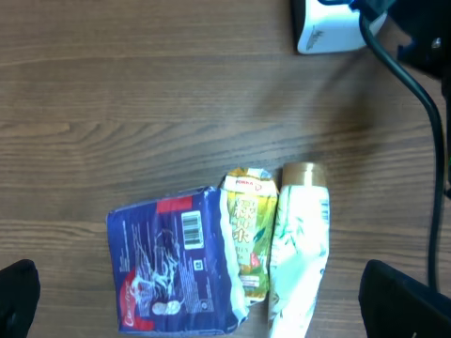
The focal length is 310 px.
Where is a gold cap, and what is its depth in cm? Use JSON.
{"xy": [302, 174], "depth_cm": 32.1}
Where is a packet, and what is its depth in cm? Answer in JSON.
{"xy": [250, 188], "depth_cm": 32.6}
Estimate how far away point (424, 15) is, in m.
0.20
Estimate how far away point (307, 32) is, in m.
0.34
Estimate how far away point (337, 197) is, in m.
0.36
